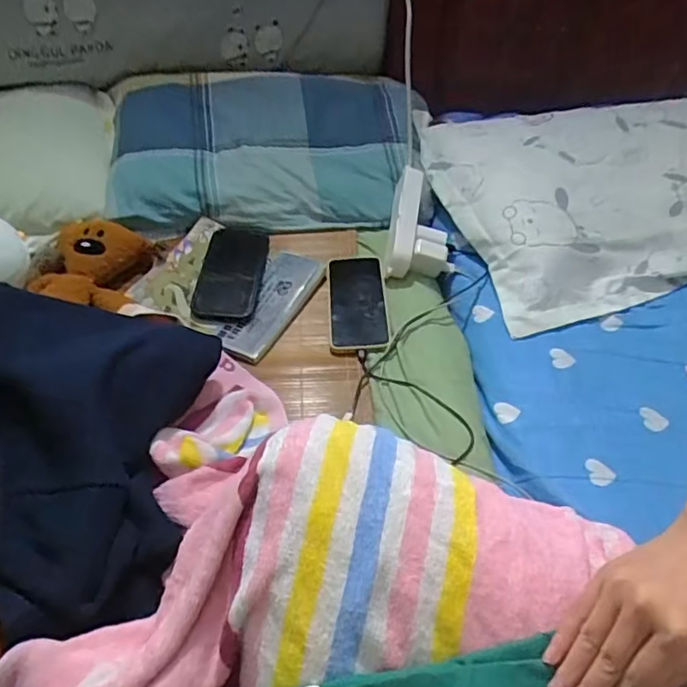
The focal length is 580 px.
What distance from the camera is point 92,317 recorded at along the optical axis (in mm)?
646

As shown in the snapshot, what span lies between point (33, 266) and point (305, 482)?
536 mm

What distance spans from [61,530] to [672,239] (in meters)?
0.843

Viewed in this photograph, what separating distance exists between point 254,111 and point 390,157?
230 mm

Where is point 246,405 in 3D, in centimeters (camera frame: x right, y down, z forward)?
(-10.9, 7.0, 65.7)

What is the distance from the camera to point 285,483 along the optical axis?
16.45 inches

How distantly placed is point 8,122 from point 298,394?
0.646 meters

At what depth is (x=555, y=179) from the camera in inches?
32.98

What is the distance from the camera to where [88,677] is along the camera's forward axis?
420mm

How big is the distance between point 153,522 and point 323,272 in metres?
0.419

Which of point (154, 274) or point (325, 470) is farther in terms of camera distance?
point (154, 274)

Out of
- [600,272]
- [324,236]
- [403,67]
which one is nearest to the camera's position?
[600,272]

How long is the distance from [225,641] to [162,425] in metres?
0.249

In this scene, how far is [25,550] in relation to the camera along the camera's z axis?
48.2cm

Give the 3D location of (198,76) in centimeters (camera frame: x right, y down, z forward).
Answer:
(-24.2, -44.7, 97.7)

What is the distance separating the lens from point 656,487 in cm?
59.7

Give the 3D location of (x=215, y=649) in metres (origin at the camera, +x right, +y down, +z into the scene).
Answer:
(-0.092, 0.219, 0.417)

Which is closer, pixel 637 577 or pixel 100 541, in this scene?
pixel 637 577

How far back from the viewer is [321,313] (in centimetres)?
77.6

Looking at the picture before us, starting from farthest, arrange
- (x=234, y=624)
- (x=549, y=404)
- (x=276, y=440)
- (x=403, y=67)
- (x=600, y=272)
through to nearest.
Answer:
1. (x=403, y=67)
2. (x=600, y=272)
3. (x=549, y=404)
4. (x=276, y=440)
5. (x=234, y=624)

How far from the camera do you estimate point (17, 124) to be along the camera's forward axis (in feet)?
2.977

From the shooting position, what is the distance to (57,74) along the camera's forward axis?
100.0cm

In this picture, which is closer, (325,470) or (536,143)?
(325,470)
